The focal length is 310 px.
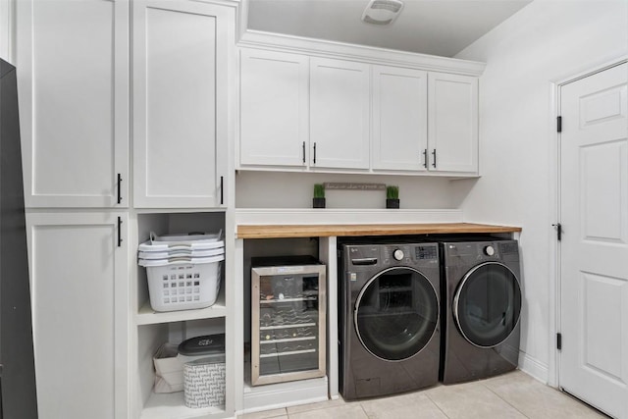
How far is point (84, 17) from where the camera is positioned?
57.7 inches

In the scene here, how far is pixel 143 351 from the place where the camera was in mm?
1764

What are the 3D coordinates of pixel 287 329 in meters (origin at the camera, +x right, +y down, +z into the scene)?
(-0.16, 0.74, 1.93)

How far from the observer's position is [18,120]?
1.40 metres

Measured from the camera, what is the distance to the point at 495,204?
2580 mm

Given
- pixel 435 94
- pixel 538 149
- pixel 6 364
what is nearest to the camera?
pixel 6 364

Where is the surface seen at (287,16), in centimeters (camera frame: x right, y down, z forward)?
(-21, -149, 239)

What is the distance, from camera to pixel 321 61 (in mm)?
2363

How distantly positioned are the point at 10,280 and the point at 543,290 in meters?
3.01

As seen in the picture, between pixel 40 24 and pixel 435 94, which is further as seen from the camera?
pixel 435 94

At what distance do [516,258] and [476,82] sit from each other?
1.54 m

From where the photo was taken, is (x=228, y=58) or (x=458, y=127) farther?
(x=458, y=127)

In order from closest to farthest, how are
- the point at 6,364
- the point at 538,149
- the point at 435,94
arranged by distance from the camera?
the point at 6,364, the point at 538,149, the point at 435,94

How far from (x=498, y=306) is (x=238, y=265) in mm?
1785

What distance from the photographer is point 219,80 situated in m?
1.63

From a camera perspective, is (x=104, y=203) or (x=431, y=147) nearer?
(x=104, y=203)

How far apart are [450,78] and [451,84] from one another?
0.19 ft

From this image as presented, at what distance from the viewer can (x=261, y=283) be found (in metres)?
1.85

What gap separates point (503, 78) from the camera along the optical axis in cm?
247

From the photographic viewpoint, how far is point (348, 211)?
271 centimetres

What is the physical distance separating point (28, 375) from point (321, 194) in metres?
2.05

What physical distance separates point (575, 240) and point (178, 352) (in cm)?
261

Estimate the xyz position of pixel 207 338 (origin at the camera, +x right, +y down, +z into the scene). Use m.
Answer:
(-0.69, 0.84, 2.02)
